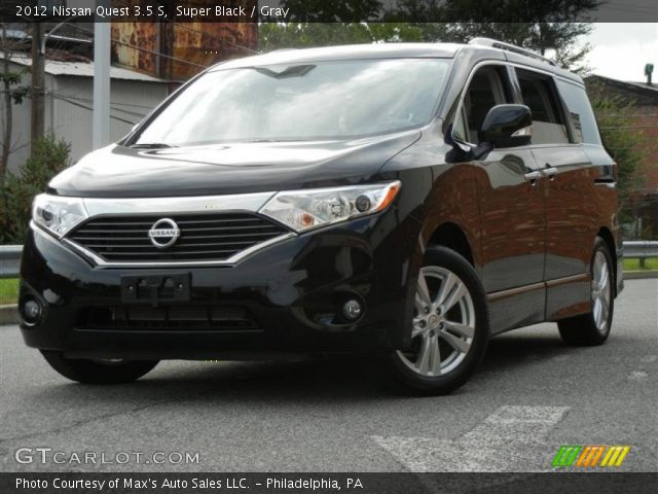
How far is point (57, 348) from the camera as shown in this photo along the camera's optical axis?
21.0 ft

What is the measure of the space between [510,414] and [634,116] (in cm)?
6647

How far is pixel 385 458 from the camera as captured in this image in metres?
4.94

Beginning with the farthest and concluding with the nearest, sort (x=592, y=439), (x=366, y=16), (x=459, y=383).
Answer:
(x=366, y=16), (x=459, y=383), (x=592, y=439)

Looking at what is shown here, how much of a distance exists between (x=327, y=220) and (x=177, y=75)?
41457 millimetres

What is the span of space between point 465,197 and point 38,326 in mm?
2143

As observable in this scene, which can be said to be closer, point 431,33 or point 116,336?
point 116,336

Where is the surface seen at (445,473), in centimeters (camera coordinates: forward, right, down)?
(469, 39, 76)

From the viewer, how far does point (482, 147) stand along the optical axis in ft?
23.8

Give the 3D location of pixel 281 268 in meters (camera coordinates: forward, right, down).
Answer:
(5.95, -0.20, 0.09)

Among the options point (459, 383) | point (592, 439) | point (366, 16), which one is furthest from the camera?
point (366, 16)

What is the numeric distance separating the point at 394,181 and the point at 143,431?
1597 mm

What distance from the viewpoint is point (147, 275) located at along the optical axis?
607cm

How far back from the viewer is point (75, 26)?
47938mm

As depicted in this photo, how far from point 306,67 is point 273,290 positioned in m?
2.04

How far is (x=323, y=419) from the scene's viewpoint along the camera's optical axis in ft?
19.2

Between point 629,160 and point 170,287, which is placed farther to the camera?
point 629,160

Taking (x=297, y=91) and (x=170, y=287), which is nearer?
(x=170, y=287)

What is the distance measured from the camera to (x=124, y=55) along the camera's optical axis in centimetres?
4666

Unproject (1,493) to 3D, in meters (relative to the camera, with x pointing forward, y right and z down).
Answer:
(4.40, -1.03, 0.77)

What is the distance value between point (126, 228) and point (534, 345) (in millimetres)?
4118

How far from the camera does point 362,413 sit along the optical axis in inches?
237

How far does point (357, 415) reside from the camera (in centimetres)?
595
